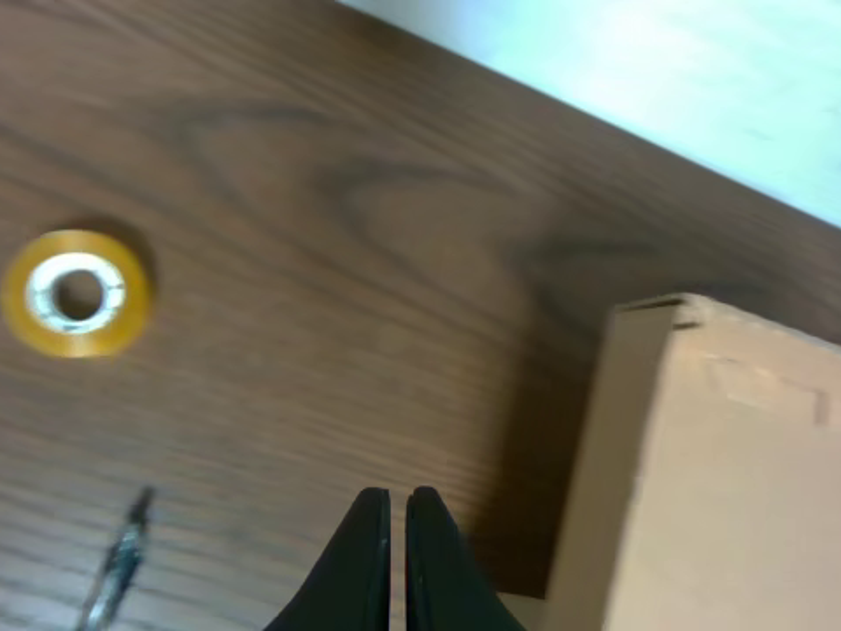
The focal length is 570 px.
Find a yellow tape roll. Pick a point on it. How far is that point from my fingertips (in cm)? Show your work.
Where the fingertips would meet: at (388, 517), depth: about 9.5 cm
Yellow tape roll: at (65, 253), depth: about 24.3 cm
Ahead = object depth - fingertip depth = 24.3 - 9.5 = 14.8 cm
Right of the fingertips: about -14.1 cm
Down from the fingertips: about -6.1 cm
Straight-line distance = sqrt(ahead^2 + right^2 + down^2) = sqrt(14.8^2 + (-14.1)^2 + (-6.1)^2) = 21.3 cm
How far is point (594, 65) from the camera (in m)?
0.32
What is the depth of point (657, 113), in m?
0.34
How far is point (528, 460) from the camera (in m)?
0.32
